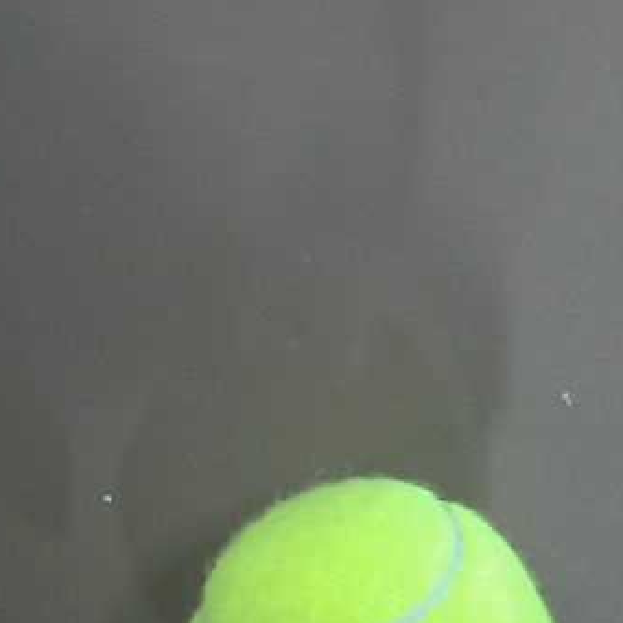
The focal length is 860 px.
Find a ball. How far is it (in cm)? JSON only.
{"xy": [360, 568], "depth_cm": 14.6}
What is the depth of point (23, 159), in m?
0.189
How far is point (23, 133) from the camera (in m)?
0.189
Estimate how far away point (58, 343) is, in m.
0.188
